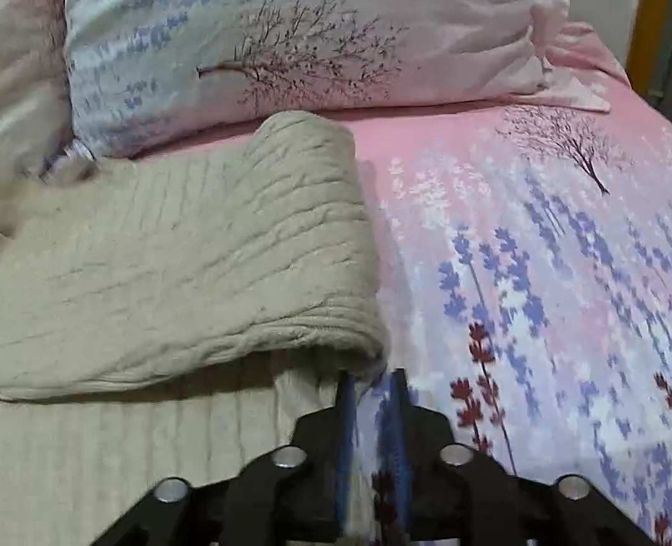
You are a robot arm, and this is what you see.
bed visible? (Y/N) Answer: Y
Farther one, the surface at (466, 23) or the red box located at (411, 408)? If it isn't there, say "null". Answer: null
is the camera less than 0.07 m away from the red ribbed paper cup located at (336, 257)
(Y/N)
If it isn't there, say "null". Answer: null
